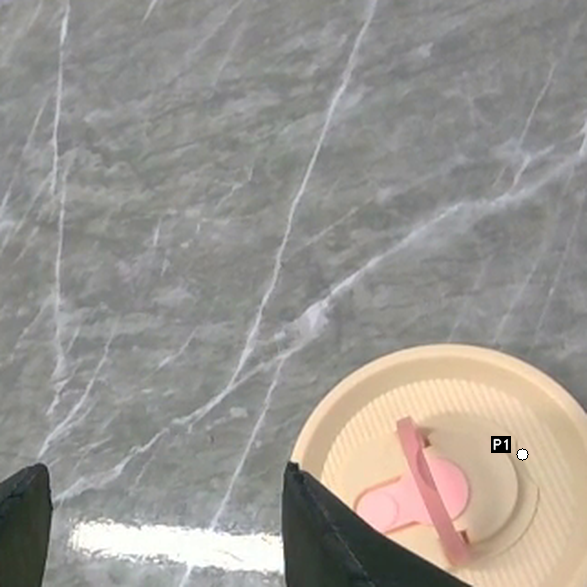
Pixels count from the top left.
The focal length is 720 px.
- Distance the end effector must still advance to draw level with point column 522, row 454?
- Roughly 6.9cm.
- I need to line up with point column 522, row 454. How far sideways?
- Right by 12.5cm.
